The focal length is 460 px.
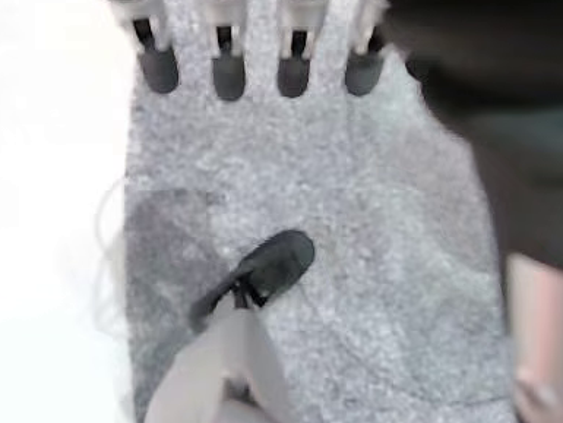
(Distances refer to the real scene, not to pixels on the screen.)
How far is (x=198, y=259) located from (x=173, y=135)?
0.177 m

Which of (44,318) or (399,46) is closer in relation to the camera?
(399,46)

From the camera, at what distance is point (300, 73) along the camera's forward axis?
6.44 inches

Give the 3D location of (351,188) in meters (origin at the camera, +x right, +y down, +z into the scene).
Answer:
(0.099, -0.035, 0.648)

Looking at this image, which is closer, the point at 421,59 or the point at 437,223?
the point at 421,59

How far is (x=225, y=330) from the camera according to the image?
338 mm

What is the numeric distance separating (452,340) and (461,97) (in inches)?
26.08

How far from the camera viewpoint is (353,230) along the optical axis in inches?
25.44

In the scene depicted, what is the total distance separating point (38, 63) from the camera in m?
0.610

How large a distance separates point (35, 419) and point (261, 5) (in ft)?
2.116

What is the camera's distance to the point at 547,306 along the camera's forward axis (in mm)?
74

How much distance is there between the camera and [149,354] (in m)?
0.613

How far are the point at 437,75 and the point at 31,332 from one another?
667mm

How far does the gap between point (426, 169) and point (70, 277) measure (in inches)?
20.41

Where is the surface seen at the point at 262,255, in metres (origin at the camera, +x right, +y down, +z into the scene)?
(-0.027, 0.057, 0.604)

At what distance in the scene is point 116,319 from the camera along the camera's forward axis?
0.610 metres

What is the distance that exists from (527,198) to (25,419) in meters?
0.701

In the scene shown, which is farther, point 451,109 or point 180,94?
point 180,94

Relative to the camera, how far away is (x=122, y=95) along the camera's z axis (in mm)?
620

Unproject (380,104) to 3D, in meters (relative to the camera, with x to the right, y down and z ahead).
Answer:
(0.143, -0.156, 0.659)

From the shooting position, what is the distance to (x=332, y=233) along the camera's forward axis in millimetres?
643
